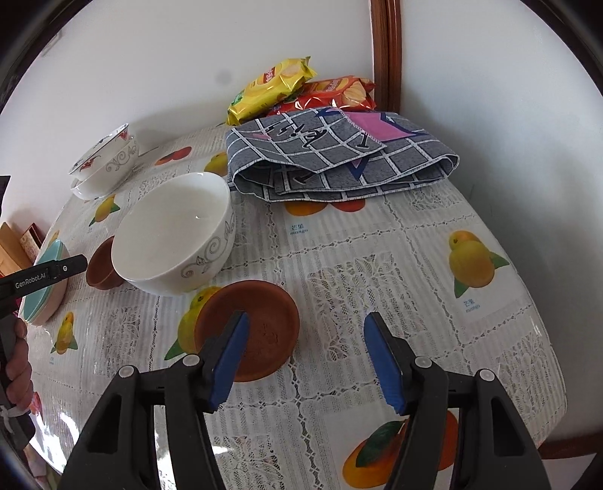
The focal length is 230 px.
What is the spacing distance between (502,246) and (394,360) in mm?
377

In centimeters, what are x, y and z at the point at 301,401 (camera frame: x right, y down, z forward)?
(-0.3, 9.4, 13.1)

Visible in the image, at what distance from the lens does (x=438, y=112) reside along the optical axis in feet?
1.118

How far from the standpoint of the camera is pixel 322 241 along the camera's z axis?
0.208 m

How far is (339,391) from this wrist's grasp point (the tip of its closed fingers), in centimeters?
5.6

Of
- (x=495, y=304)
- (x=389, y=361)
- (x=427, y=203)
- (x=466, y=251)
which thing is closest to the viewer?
(x=389, y=361)

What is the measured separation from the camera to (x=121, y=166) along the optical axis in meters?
0.318

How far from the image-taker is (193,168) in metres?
0.314

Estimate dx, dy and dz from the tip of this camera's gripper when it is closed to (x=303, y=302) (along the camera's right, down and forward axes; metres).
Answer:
(-0.003, -0.002, 0.046)

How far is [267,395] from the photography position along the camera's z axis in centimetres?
13.6

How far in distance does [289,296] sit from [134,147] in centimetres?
46.6

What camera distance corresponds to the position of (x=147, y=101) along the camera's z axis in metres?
0.354

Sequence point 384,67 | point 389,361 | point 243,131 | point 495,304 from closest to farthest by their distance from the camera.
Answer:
point 389,361 < point 495,304 < point 243,131 < point 384,67

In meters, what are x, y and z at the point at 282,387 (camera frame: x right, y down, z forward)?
(-0.016, 0.087, 0.138)

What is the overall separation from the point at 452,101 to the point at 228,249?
0.448 m

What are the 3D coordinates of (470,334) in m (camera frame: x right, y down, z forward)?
(0.127, 0.060, 0.140)

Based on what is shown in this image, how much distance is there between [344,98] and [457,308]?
1.110 feet

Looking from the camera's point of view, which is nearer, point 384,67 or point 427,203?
point 427,203

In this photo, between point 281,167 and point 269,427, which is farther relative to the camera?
point 281,167

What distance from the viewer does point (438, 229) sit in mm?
205

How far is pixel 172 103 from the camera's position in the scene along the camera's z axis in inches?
15.18

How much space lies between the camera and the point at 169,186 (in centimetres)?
19.8

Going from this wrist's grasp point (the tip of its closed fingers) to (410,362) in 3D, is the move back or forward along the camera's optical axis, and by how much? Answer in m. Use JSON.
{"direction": "back", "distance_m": 0.055}

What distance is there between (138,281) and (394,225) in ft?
0.725

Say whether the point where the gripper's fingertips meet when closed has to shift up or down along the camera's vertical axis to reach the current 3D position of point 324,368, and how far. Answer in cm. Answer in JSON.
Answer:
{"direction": "down", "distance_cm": 3.8}

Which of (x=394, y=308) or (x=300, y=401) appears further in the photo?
(x=394, y=308)

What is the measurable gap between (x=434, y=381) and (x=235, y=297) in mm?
131
